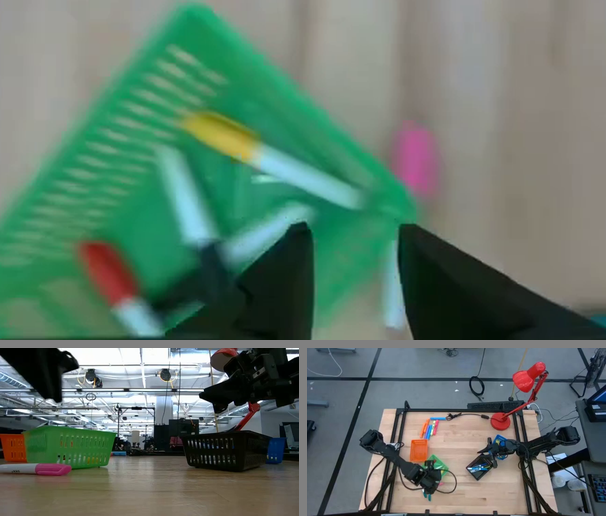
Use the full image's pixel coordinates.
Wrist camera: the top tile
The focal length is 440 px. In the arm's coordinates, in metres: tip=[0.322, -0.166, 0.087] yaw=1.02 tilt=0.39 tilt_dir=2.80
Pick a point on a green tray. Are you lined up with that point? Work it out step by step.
Green tray: pixel (138, 216)
Spot straight below the gripper: (351, 213)
Offset right in the image ≈ -0.102 m
Offset up in the image ≈ -0.003 m
Image right, in the arm's axes = (cos(yaw), sin(yaw)) = (cos(1.02), sin(1.02)) = (0.523, 0.852)
Image up, in the arm's axes = (-sin(yaw), cos(yaw)) = (-0.852, 0.523)
Move = offset right × image right + offset up × image up = -0.102 × (0.523, 0.852) + (-0.003) × (-0.852, 0.523) = (-0.051, -0.088) m
New position = tip + move = (0.322, -0.166) + (-0.051, -0.088) = (0.271, -0.254) m
Length of the move = √((-0.051)² + (-0.088)²) = 0.102 m
Lined up (within 0.02 m)? 0.102 ≥ 0.02, so no
